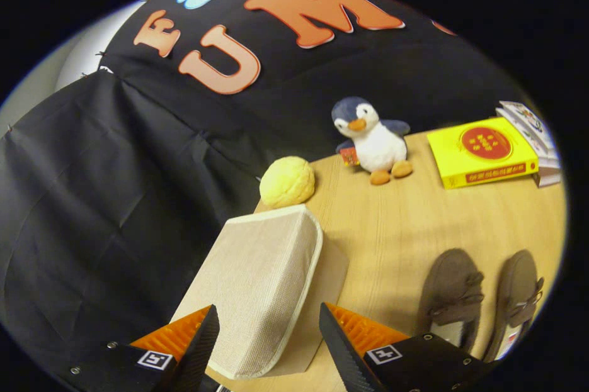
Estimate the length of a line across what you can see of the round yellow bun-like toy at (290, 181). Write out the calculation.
Physical size ~ 14.4 cm
Edge pixels: (259, 184), (315, 179)
Apparent size = sqrt((315 - 259)**2 + (184 - 179)**2) = 56 px
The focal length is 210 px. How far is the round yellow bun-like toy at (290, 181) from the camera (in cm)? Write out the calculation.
Distance = focal length * physical size / apparent size = 210 * 14.4 / 56 = 54.0 cm
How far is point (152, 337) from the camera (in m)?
0.09
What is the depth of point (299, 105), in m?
0.59
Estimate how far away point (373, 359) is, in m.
0.06
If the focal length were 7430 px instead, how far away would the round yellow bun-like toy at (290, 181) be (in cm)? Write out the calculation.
Distance = focal length * physical size / apparent size = 7430 * 14.4 / 56 = 1910.6 cm
